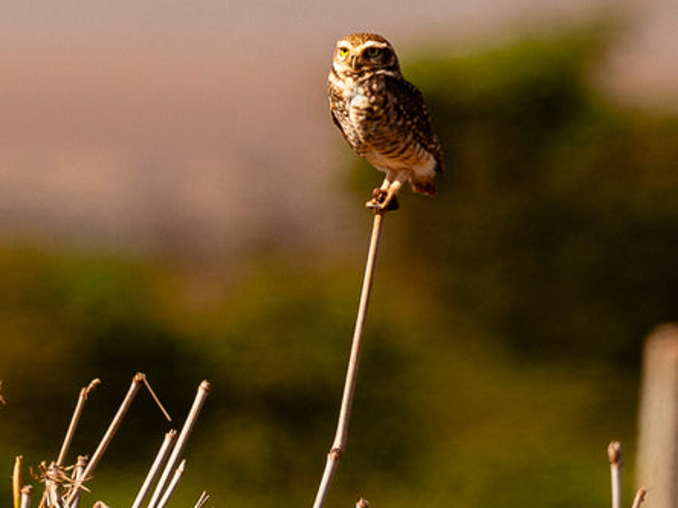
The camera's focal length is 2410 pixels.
1. What's the camera's distance to the burrowing owl at pixel 384,116?
~3.22m
2. distance from the thin bare stick at pixel 327,473 to the burrowing owl at pixel 384,116?
~0.62m
3. Could you estimate how far the thin bare stick at pixel 327,473 is from the camera?
~2.82m
